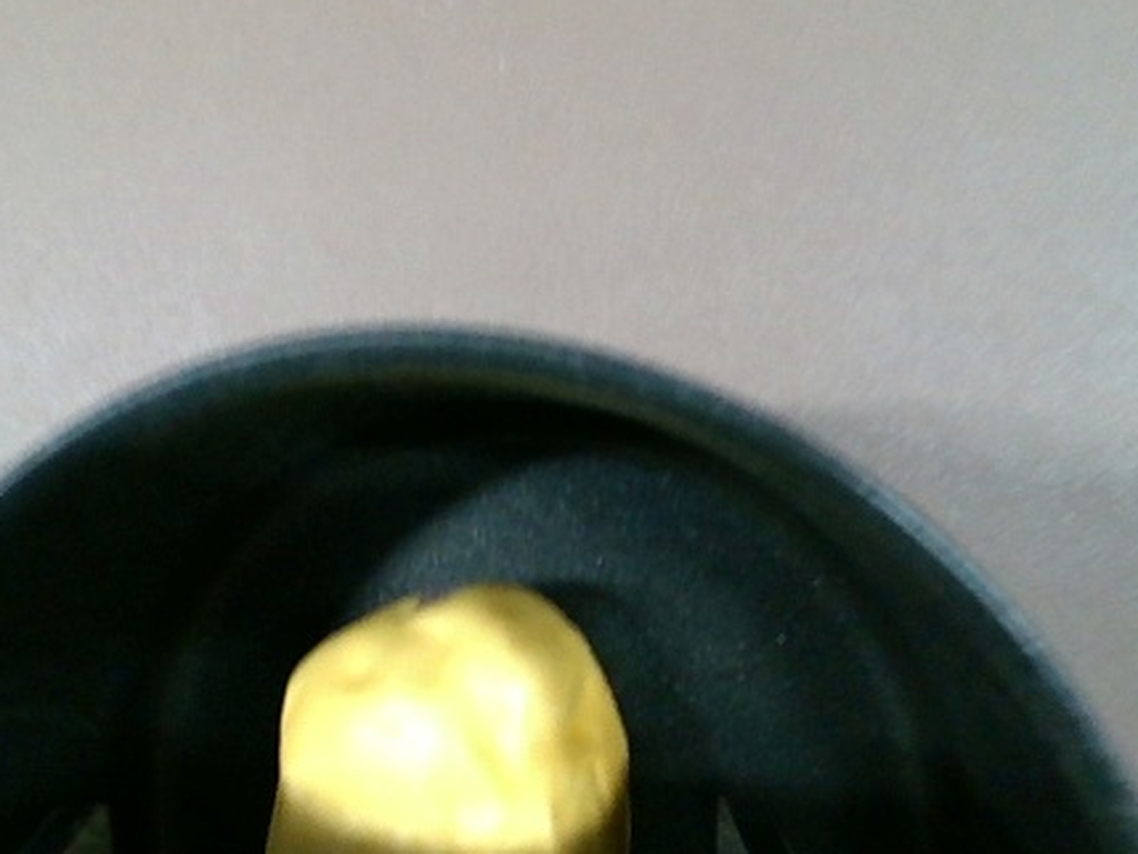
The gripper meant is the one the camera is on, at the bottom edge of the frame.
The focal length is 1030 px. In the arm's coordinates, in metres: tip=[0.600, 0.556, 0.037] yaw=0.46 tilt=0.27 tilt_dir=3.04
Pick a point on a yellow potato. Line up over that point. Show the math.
Yellow potato: at (452, 812)
Spot straight below the gripper: (416, 818)
Offset right in the picture ≈ 0.008 m
Offset up in the picture ≈ 0.005 m
Picture right, in the arm's axes = (cos(yaw), sin(yaw)) = (cos(0.46), sin(0.46)) = (0.896, 0.444)
Picture up, in the arm's axes = (-sin(yaw), cos(yaw)) = (-0.444, 0.896)
Move = offset right × picture right + offset up × picture up = 0.008 × (0.896, 0.444) + 0.005 × (-0.444, 0.896) = (0.005, 0.008) m
Target = tip + move = (0.600, 0.556) + (0.005, 0.008) = (0.605, 0.564) m
Length of the move = √(0.005² + 0.008²) = 0.009 m
Lined up to begin with (within 0.02 m)? 0.009 < 0.02, so yes
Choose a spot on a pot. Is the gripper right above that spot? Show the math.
Pot: at (425, 375)
Spot straight below the gripper: (416, 818)
Offset right in the picture ≈ 0.006 m
Offset up in the picture ≈ 0.070 m
Picture right, in the arm's axes = (cos(yaw), sin(yaw)) = (cos(0.46), sin(0.46)) = (0.896, 0.444)
Picture up, in the arm's axes = (-sin(yaw), cos(yaw)) = (-0.444, 0.896)
Move = offset right × picture right + offset up × picture up = 0.006 × (0.896, 0.444) + 0.070 × (-0.444, 0.896) = (-0.026, 0.065) m
Target = tip + move = (0.600, 0.556) + (-0.026, 0.065) = (0.574, 0.621) m
Length of the move = √((-0.026)² + 0.065²) = 0.070 m
Lined up (within 0.02 m)? 0.070 ≥ 0.02, so no
